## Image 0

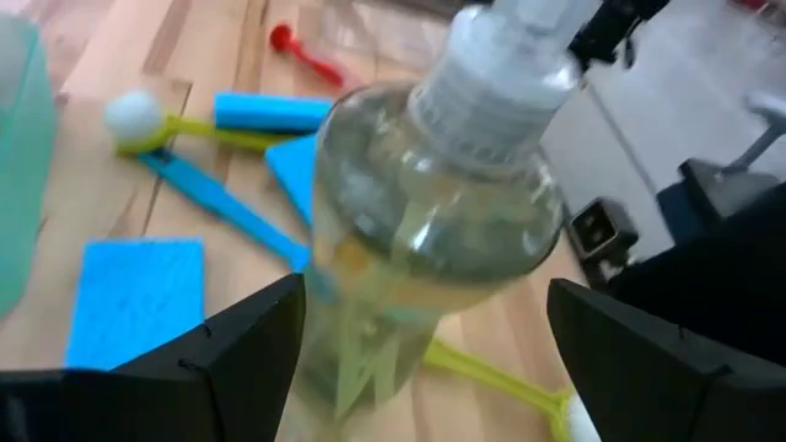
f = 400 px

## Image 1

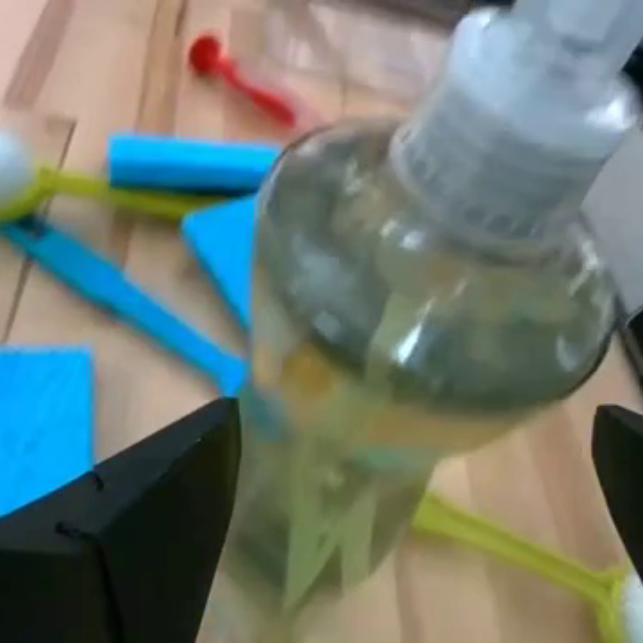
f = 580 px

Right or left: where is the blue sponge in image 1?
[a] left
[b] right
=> [a] left
